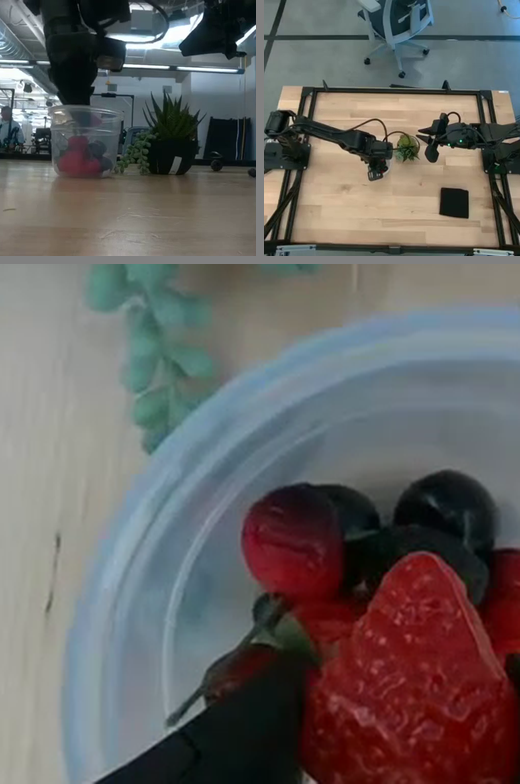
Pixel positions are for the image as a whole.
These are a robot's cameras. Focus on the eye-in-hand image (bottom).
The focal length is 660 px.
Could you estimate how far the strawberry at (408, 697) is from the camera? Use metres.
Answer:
Approx. 0.085 metres
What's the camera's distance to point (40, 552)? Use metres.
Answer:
Approx. 0.177 metres
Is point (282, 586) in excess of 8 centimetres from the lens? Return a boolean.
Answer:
True
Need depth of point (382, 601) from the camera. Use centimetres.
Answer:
Approx. 9.4 centimetres
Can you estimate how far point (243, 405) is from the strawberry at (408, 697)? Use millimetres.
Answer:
Approx. 47 millimetres
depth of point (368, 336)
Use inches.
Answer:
Approx. 4.1 inches
